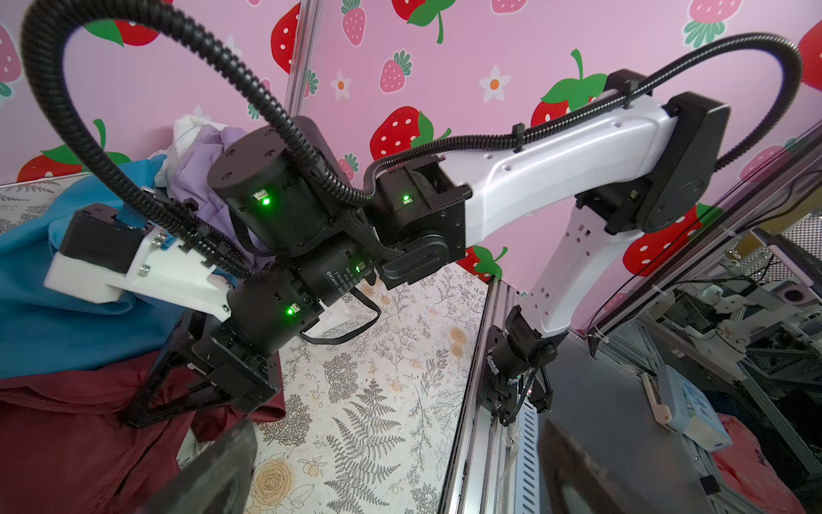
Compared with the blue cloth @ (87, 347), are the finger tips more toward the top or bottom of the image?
The finger tips are nearer the bottom of the image than the blue cloth @ (87, 347).
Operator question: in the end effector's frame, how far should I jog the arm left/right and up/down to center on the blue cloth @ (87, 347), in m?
The gripper should go 0.298 metres left and 0.099 metres down.
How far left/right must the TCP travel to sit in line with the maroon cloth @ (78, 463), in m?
Just about 0.255 metres left.
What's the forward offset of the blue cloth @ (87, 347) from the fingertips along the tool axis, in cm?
Something like 15.6 centimetres.
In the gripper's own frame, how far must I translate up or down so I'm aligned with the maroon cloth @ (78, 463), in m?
You'd move 0.144 metres down.
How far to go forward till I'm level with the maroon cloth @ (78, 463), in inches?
Looks like 3.1 inches.
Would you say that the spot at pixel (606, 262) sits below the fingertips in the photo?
No.
